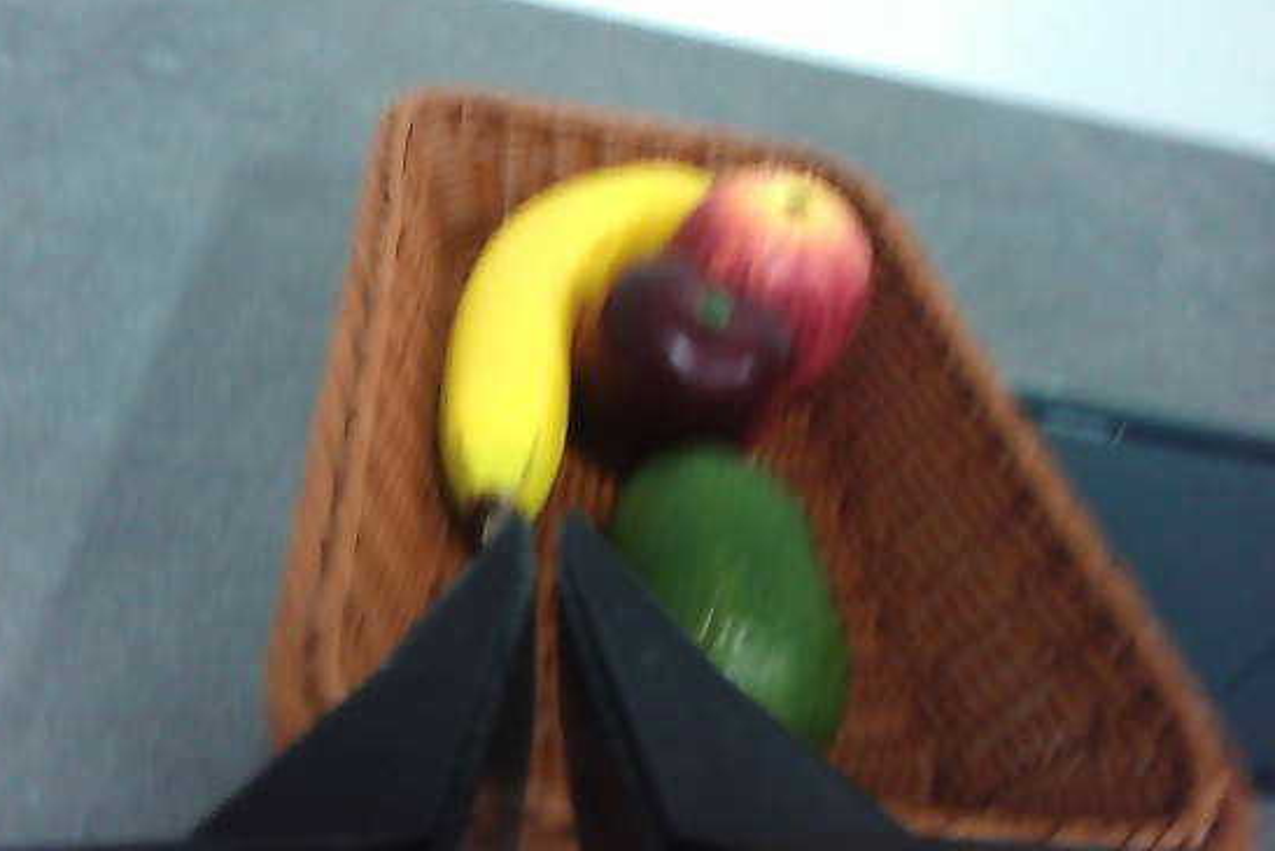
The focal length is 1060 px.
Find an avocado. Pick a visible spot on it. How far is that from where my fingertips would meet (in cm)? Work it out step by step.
Where the fingertips would meet: pixel (555, 547), depth ≈ 12.3 cm
Avocado: pixel (740, 588), depth ≈ 23.1 cm
Forward = object depth - fingertip depth = 23.1 - 12.3 = 10.8 cm
Right of the fingertips ≈ 4.1 cm
Down from the fingertips ≈ 3.5 cm
Straight-line distance = √(forward² + right² + down²) = √(10.8² + 4.1² + 3.5²) = 12.1 cm
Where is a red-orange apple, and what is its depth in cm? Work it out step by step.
Location: (786, 252)
Edge pixels: (716, 181), (854, 335)
Apparent size = √((854 - 716)² + (335 - 181)²) = 207 px
Physical size ≈ 6.9 cm
Depth = focal length · physical size / apparent size = 1060 · 6.9 / 207 = 35.3 cm
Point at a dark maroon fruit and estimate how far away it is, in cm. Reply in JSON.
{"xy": [681, 357], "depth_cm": 28.9}
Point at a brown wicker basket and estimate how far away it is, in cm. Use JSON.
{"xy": [996, 504], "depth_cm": 28.4}
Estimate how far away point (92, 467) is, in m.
0.29
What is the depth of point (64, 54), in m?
0.50
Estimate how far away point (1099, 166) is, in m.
0.69
